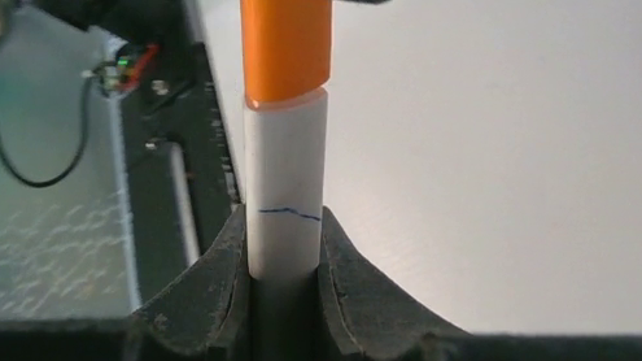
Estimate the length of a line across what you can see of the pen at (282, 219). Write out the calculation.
Actual span ≈ 1.4 cm
Opposite edges: (247, 219), (322, 219)
Span in the image = 322 - 247 = 75 px
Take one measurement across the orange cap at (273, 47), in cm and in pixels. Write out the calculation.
Actual span ≈ 1.5 cm
Opposite edges: (243, 47), (330, 47)
Span in the image = 330 - 243 = 87 px
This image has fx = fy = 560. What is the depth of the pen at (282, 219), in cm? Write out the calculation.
Distance = focal length × actual span / span in the image = 560 × 1.4 / 75 = 10.5 cm
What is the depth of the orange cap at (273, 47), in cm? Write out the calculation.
Distance = focal length × actual span / span in the image = 560 × 1.5 / 87 = 9.7 cm
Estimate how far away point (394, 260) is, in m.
0.34
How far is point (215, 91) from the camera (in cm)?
48.8
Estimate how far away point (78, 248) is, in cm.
53.6
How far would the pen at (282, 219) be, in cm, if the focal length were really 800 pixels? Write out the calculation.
Distance = focal length × actual span / span in the image = 800 × 1.4 / 75 = 14.9 cm
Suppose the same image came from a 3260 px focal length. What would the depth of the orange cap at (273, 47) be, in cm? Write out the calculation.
Distance = focal length × actual span / span in the image = 3260 × 1.5 / 87 = 56.2 cm
